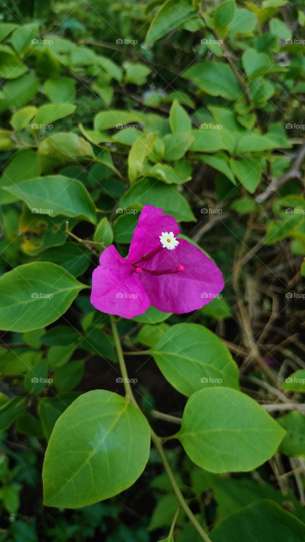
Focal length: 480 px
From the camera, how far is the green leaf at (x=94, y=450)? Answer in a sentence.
Relative to the camera, the green leaf at (x=94, y=450) sits at a depth of 0.186 m.
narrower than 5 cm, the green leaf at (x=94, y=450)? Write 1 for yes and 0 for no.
1
